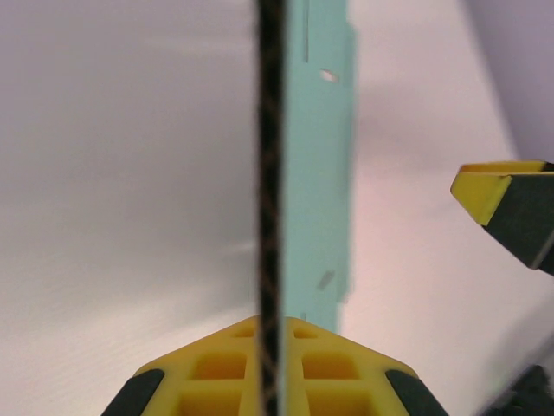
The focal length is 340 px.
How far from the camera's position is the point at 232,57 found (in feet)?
1.08

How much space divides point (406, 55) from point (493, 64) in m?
0.25

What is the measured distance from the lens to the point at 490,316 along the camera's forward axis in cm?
45.7

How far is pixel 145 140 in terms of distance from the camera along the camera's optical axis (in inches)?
10.78

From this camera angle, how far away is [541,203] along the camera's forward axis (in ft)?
0.64

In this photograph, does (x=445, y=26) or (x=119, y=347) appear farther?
(x=445, y=26)

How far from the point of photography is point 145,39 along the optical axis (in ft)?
0.95

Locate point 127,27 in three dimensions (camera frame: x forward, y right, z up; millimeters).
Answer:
(284, -123, 152)

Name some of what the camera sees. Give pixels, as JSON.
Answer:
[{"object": "paper box", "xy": [320, 173]}]

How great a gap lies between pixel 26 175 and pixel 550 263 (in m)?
0.34

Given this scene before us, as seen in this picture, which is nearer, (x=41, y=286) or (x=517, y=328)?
(x=41, y=286)

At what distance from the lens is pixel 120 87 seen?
272 millimetres

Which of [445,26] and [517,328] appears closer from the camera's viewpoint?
[517,328]

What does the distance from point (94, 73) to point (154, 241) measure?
0.458ft

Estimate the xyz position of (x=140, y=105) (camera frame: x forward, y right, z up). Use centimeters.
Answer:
(27.7, -10.9, 8.4)

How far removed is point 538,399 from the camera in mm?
406

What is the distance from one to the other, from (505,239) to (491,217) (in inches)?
0.60

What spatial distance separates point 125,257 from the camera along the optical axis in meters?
0.25
